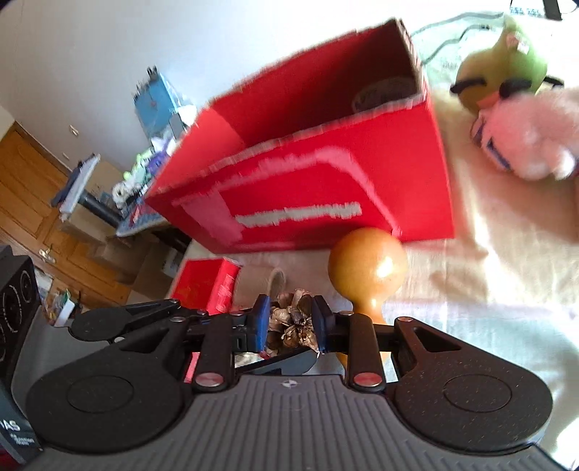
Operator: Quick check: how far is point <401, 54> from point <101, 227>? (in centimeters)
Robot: 129.3
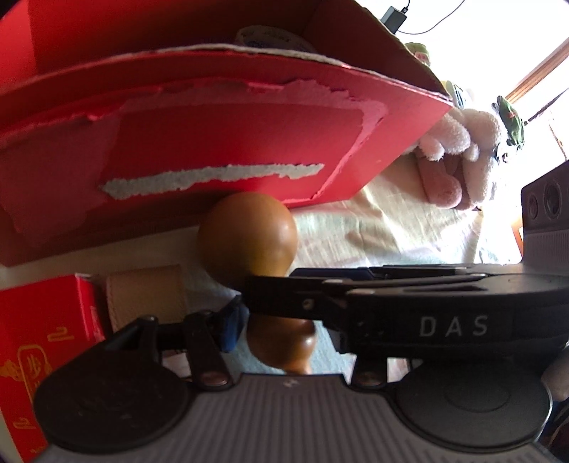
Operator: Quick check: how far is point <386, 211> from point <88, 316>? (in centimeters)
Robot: 25.6
